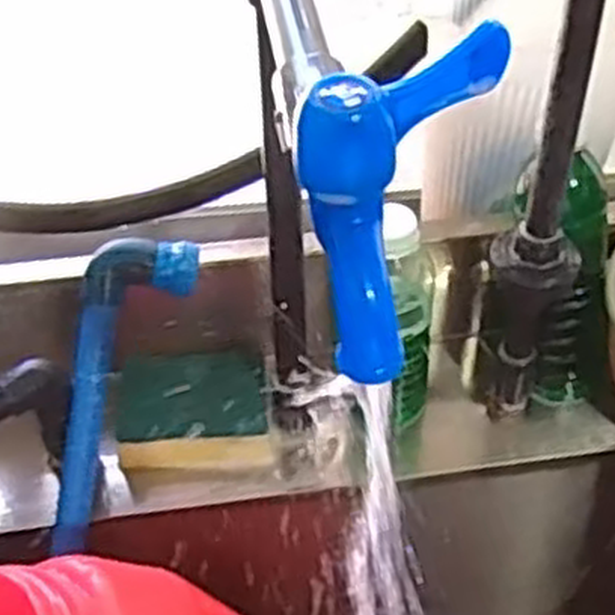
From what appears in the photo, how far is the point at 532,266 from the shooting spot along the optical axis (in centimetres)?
57.7

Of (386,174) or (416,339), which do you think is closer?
(386,174)

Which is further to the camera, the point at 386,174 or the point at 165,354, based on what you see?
the point at 165,354

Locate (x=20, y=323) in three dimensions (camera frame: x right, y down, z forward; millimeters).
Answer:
(-191, 10, 681)

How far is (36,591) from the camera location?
46.4 centimetres

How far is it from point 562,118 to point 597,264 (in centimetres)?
14.6

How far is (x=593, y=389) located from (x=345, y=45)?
29.6 cm

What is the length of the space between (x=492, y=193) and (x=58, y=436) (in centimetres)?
33.1

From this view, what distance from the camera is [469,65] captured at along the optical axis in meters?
0.282

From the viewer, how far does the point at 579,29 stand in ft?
1.535

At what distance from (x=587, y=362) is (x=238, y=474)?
249 mm

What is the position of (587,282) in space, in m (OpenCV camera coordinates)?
(0.182, -0.016, 0.638)

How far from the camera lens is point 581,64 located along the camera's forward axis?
19.04 inches

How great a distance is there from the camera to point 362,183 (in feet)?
0.932

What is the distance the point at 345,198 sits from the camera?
285 millimetres

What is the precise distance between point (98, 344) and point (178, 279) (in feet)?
0.209

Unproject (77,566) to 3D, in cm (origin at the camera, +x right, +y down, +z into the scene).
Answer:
(-11.2, 12.6, 50.6)

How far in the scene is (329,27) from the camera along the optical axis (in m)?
0.688

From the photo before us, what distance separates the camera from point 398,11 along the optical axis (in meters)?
0.678

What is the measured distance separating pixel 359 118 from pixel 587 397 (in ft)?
1.551
